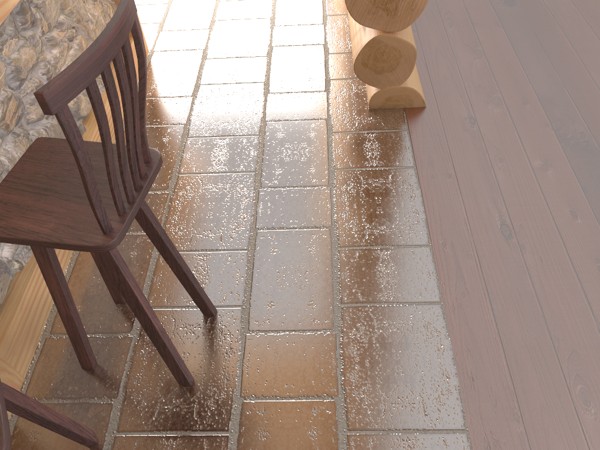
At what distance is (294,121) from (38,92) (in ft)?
6.93

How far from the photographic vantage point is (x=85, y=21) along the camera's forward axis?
8.82 ft

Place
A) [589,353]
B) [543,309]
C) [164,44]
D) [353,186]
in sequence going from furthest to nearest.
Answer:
[164,44] → [353,186] → [543,309] → [589,353]

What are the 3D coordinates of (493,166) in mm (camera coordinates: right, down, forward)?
(985, -299, 2643)

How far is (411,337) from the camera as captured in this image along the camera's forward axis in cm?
203

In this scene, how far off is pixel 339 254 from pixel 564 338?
0.95m

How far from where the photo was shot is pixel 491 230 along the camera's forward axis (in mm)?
2366

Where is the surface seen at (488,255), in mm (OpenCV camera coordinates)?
(827, 132, 2275)

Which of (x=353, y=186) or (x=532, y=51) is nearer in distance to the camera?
(x=353, y=186)

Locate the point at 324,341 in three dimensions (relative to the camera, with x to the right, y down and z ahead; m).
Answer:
(0.10, 0.46, 2.04)

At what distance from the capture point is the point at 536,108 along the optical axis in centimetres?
293

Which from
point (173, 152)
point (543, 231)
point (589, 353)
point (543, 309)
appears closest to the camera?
point (589, 353)

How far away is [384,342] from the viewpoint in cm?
203

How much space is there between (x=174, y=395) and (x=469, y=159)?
5.97 feet

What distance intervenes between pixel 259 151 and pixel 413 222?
93cm

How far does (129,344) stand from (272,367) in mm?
590

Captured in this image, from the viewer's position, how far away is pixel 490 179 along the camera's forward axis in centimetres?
258

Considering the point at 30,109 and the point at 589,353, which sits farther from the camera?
the point at 30,109

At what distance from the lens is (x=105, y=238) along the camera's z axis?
132cm

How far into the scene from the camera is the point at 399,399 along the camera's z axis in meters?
1.87

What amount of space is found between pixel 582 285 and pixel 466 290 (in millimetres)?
473

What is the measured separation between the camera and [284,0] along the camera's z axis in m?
3.95

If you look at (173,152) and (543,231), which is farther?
(173,152)
